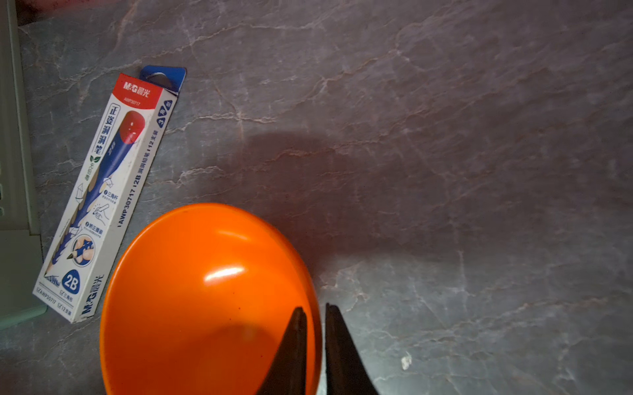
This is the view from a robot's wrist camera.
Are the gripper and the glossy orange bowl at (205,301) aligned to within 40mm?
no

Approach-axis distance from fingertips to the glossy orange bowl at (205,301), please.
About 33mm along the axis.

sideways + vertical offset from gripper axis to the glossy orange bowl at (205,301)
Move the gripper 68mm to the left and 31mm down.

